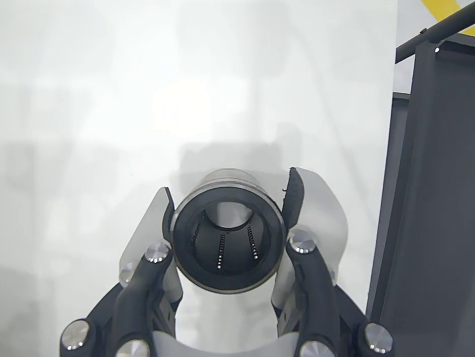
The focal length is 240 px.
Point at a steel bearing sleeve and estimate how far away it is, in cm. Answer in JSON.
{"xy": [228, 245], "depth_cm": 13.3}
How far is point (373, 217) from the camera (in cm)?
17.3
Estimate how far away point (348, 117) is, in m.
0.158
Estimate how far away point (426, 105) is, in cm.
36.8
